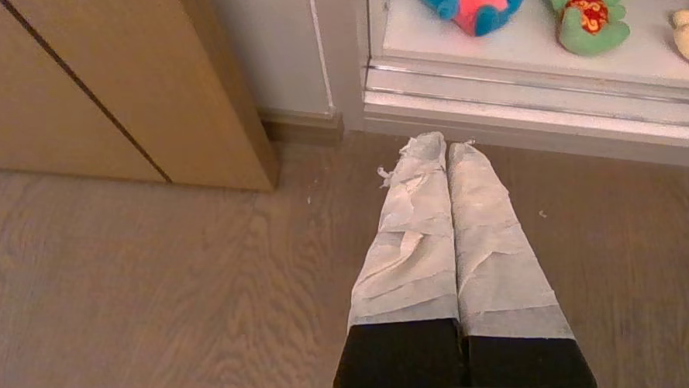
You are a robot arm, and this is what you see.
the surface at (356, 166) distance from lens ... 33in
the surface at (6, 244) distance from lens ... 32in
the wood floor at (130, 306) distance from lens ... 30in
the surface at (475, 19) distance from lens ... 29in
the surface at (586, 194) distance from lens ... 31in
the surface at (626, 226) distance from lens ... 30in
